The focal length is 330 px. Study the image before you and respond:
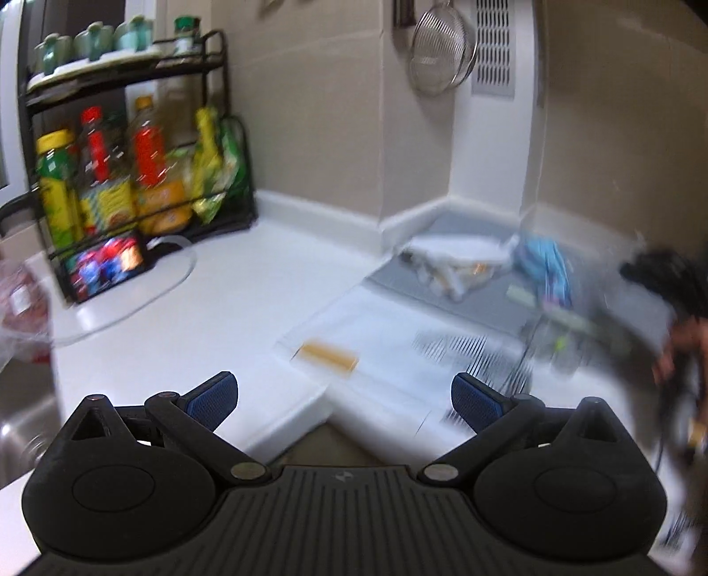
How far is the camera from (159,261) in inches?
20.39

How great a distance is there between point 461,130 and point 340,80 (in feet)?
0.842

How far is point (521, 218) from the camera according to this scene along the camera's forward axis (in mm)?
539

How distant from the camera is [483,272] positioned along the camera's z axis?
0.421 meters

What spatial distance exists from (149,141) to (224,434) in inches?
18.60

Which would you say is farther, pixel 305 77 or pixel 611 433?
pixel 305 77

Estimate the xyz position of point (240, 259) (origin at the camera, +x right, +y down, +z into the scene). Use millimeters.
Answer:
(-175, -59, 514)

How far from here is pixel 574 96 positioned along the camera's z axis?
454 millimetres

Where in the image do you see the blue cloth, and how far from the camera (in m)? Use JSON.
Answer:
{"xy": [547, 262], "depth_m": 0.409}

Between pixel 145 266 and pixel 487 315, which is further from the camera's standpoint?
pixel 145 266

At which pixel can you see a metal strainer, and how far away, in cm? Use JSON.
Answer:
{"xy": [443, 53], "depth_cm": 37.3}

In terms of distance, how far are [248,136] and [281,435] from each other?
0.569 meters

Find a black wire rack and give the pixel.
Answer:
(133, 177)

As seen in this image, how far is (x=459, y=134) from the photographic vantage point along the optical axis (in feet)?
1.763

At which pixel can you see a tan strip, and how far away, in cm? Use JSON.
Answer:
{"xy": [330, 355], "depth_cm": 30.3}

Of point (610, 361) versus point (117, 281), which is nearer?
point (610, 361)

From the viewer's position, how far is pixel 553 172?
22.29 inches

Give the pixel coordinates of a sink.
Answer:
(22,426)

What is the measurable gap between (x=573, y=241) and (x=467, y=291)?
0.391m

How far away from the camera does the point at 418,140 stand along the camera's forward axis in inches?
18.63

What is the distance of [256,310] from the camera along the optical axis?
0.397m

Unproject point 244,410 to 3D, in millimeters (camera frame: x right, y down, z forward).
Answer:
(-91, 101, 269)
